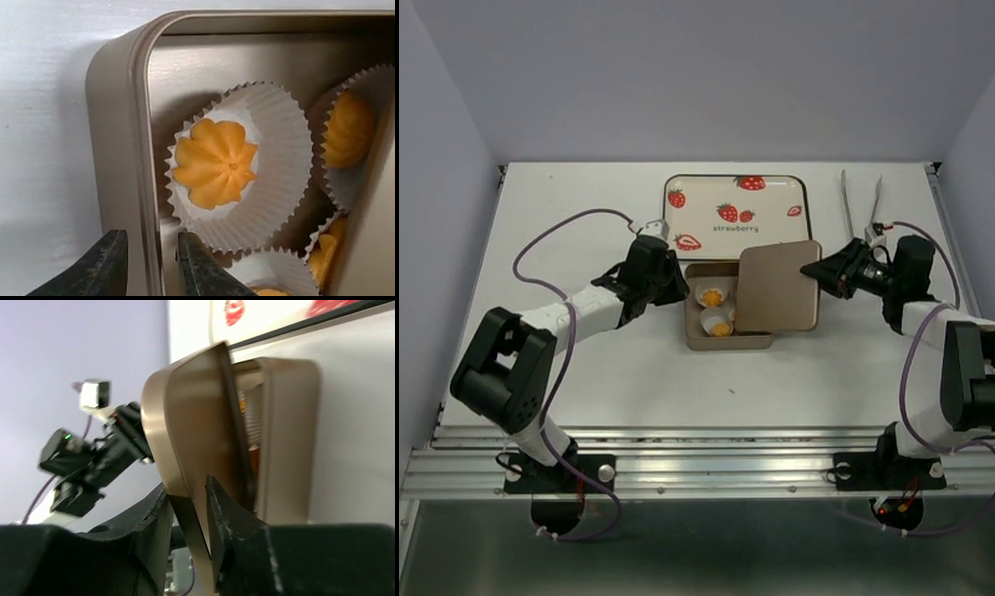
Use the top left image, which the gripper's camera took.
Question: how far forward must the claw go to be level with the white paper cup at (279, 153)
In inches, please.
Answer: 2.9 inches forward.

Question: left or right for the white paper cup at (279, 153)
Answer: Right!

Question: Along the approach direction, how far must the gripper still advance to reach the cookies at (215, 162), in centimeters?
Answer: 6.3 centimeters.

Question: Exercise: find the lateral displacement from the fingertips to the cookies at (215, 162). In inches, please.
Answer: For the cookies at (215, 162): 1.1 inches right.

